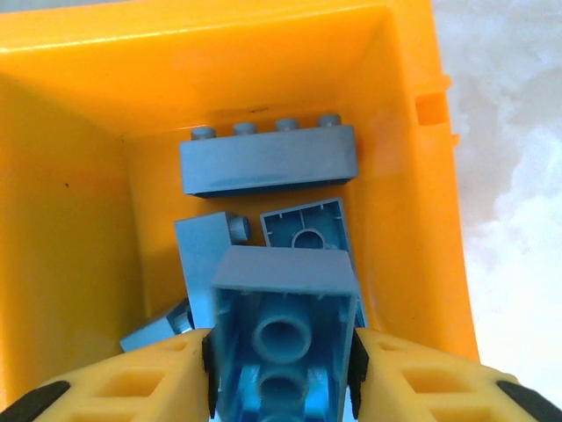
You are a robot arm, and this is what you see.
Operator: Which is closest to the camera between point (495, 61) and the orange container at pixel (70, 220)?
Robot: the orange container at pixel (70, 220)
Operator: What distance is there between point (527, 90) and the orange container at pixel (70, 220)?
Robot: 19.5 centimetres
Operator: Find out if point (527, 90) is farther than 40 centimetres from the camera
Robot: nope
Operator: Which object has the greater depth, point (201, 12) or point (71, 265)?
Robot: point (71, 265)
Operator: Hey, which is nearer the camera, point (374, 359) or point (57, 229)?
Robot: point (374, 359)
